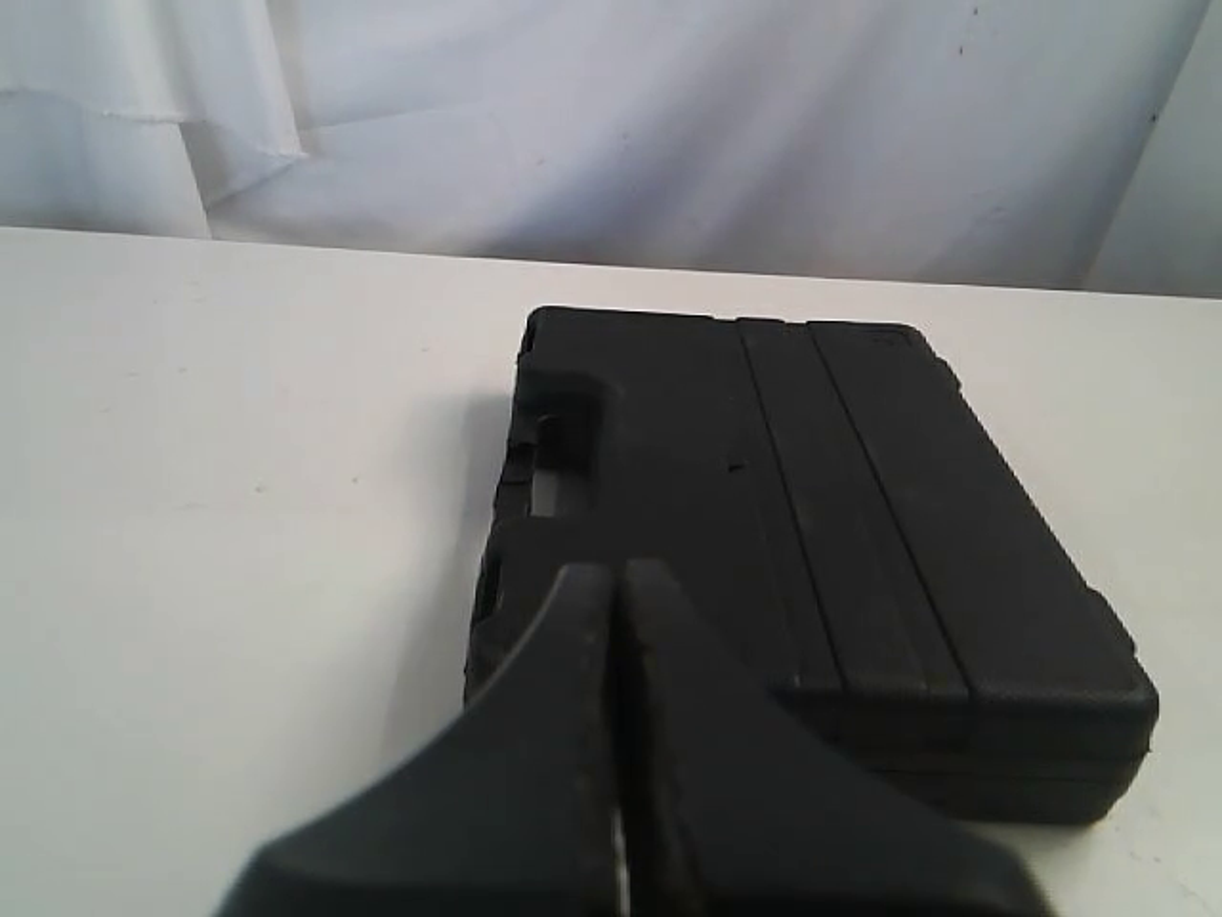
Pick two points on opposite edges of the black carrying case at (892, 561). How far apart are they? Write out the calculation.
True size ≈ 23.9 cm
Opposite edges: (504, 465), (1116, 617)
Size in the image = √((1116 − 504)² + (617 − 465)²) = 631 px
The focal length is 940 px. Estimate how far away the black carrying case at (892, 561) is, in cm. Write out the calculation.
Depth = focal length × true size ÷ size in the image = 940 × 23.9 ÷ 631 = 35.6 cm
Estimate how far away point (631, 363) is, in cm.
44.6
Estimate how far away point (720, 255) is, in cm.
85.7
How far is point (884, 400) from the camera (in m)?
0.429
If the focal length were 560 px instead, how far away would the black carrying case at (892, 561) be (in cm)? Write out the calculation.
Depth = focal length × true size ÷ size in the image = 560 × 23.9 ÷ 631 = 21.2 cm
